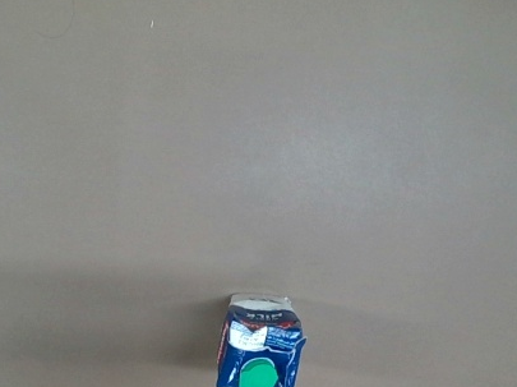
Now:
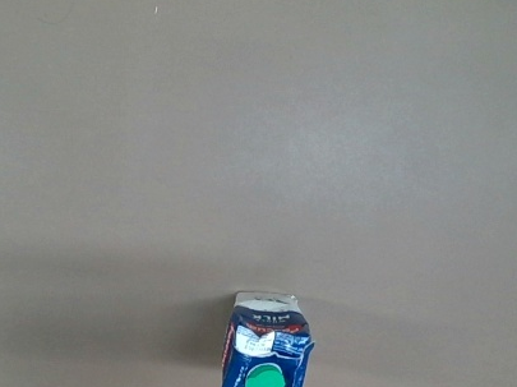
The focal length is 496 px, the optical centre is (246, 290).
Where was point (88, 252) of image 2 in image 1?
[87, 256]
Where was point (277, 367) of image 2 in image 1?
[270, 361]
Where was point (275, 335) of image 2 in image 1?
[267, 330]
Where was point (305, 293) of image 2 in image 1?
[298, 294]
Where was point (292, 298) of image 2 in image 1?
[286, 299]
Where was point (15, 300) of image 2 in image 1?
[16, 304]
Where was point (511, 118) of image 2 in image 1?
[493, 123]
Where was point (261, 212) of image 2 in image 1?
[254, 216]
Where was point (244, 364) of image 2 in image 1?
[238, 359]
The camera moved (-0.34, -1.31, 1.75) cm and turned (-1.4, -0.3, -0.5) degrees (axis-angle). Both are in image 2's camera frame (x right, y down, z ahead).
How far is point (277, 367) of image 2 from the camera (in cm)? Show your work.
Same point in image 1: (270, 361)
Lens distortion: small
With the camera's turn undone = (270, 361) rotated by (1.4, 0.3, 0.5) degrees = (272, 349)
Parallax in y = 349 - 367 = -18 px
Pixels from centre = 349 - 290 = 59 px
Depth = (focal length * move down - pixels from centre * move ahead) / parallax = (496 * (-1.31) - 59 * 1.75) / (-18) = (-649.76 - 103.25) / (-18) = -753.01 / (-18) = 41.8 cm
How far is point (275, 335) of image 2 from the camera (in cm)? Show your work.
Same point in image 1: (267, 330)
Lens distortion: small
With the camera's turn undone = (267, 330) rotated by (1.4, 0.3, 0.5) degrees = (269, 318)
Parallax in y = 318 - 335 = -17 px
Pixels from centre = 318 - 290 = 28 px
Depth = (focal length * move down - pixels from centre * move ahead) / parallax = (496 * (-1.31) - 28 * 1.75) / (-17) = (-649.76 - 49) / (-17) = -698.76 / (-17) = 41.1 cm
